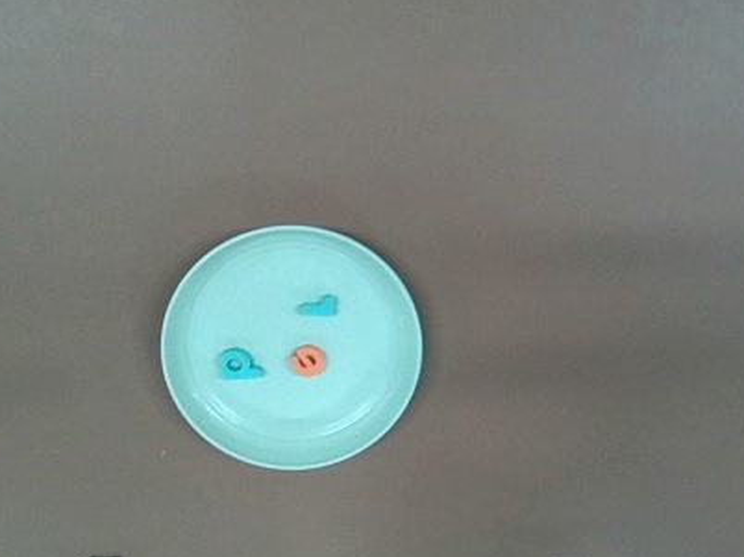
> Quick check: width of the blue plate @ [293, 332]? A rough figure will do. Say it as you would aloud.
Twenty centimetres
